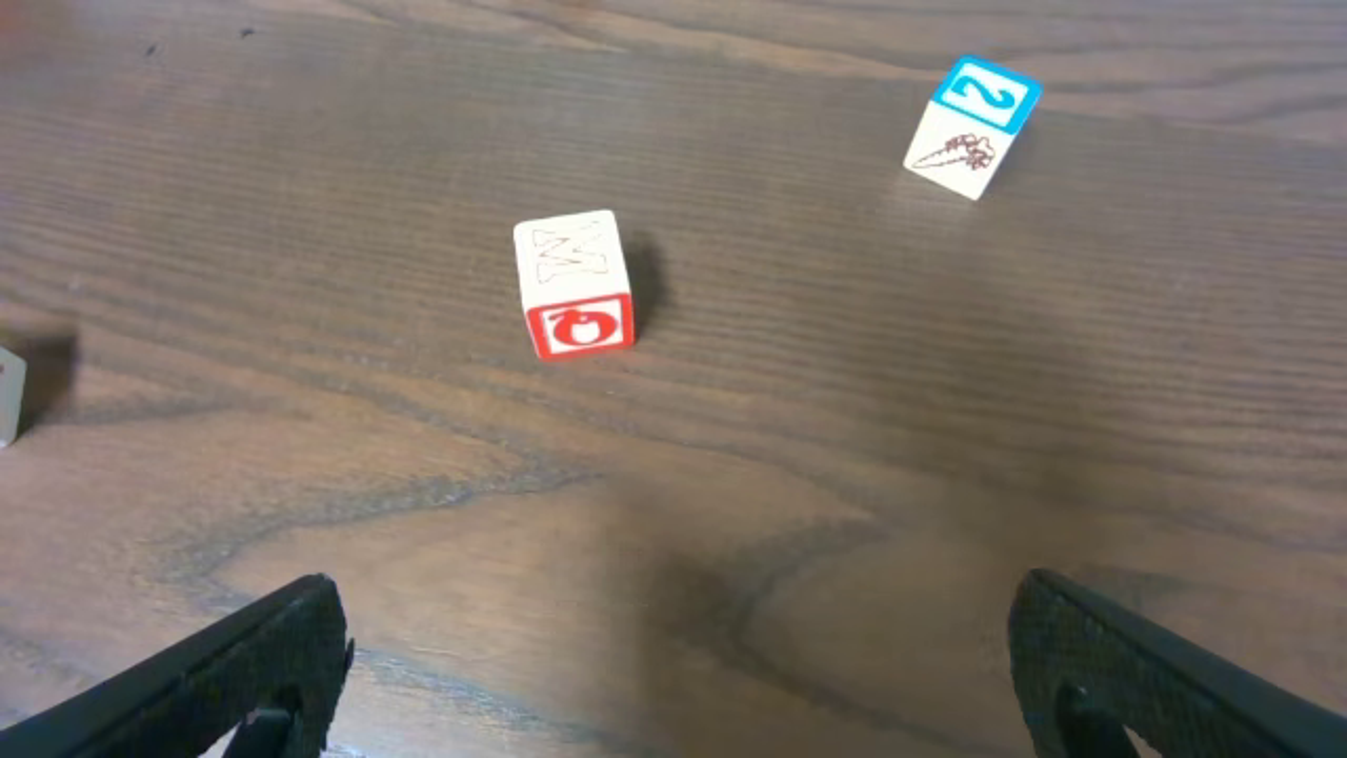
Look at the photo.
I need the width of the block located at (x=983, y=102). Report lengths in centimeters.
Answer:
About 2.8 cm.
